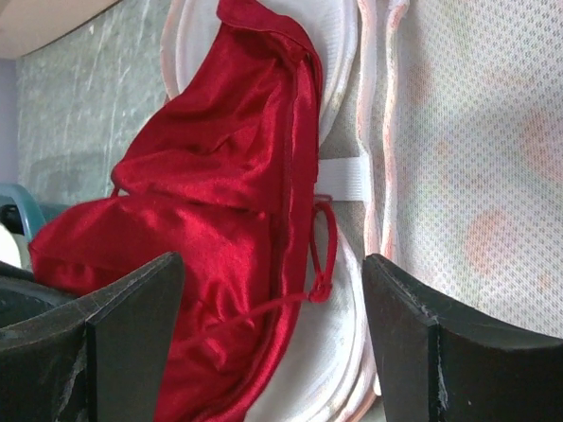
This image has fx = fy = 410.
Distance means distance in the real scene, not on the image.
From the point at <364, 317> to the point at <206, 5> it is 22.4 cm.
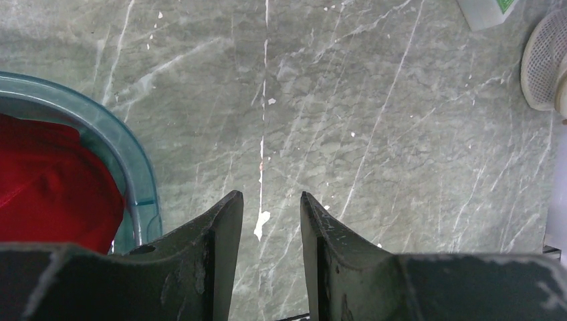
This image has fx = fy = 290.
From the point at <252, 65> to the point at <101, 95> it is 13.9 cm.
